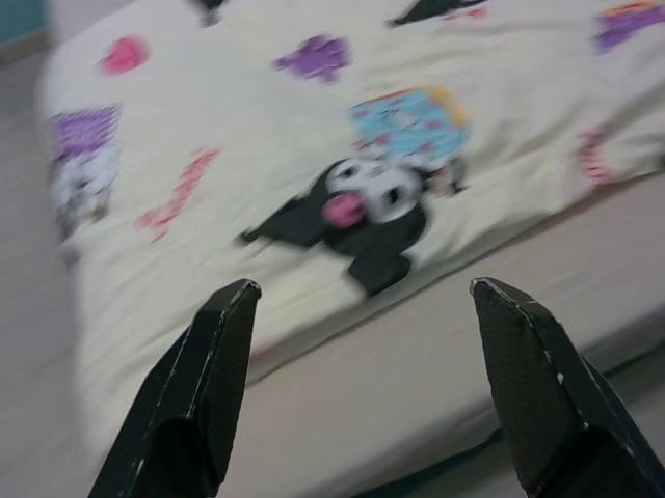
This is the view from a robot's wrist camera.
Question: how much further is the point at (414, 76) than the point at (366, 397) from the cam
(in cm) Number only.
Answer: 13.1

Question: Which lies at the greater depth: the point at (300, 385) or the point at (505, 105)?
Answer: point at (505, 105)

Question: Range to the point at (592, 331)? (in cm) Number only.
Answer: 42.8

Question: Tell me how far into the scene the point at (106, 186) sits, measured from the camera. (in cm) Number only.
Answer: 52.1

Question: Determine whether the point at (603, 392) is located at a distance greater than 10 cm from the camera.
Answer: No.

